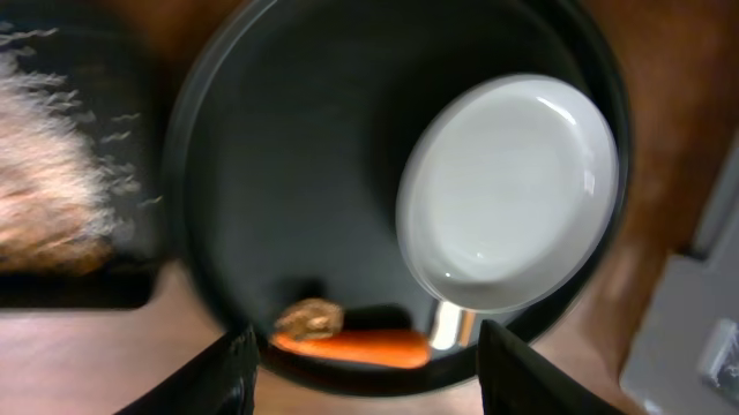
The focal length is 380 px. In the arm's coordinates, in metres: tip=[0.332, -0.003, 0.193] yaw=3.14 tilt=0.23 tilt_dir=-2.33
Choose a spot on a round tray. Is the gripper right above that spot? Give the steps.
Round tray: at (325, 80)
Spot straight below the gripper: (326, 177)
Error right in the image ~ 0.000 m
Error up in the image ~ 0.071 m
Image right, in the arm's axes = (cos(yaw), sin(yaw)) = (cos(3.14), sin(3.14)) = (-1.000, 0.002)
Image up, in the arm's axes = (-sin(yaw), cos(yaw)) = (-0.002, -1.000)
Move = error right * image right + error up * image up = 0.000 * (-1.000, 0.002) + 0.071 * (-0.002, -1.000) = (0.000, -0.071) m
Goal = tip + move = (0.332, -0.003) + (0.000, -0.071) = (0.332, -0.074) m
Distance to move = sqrt(0.000**2 + (-0.071)**2) = 0.071 m
Lined up (within 0.02 m)? 0.071 >= 0.02, so no
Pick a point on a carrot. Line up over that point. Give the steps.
Carrot: at (386, 347)
Spot straight below the gripper: (326, 177)
Error right in the image ~ 0.046 m
Error up in the image ~ -0.145 m
Image right, in the arm's axes = (cos(yaw), sin(yaw)) = (cos(3.14), sin(3.14)) = (-1.000, 0.002)
Image up, in the arm's axes = (-sin(yaw), cos(yaw)) = (-0.002, -1.000)
Move = error right * image right + error up * image up = 0.046 * (-1.000, 0.002) + (-0.145) * (-0.002, -1.000) = (-0.046, 0.145) m
Goal = tip + move = (0.332, -0.003) + (-0.046, 0.145) = (0.286, 0.142) m
Distance to move = sqrt((-0.046)**2 + 0.145**2) = 0.152 m
Lined up before the move (within 0.02 m)? 0.152 >= 0.02, so no
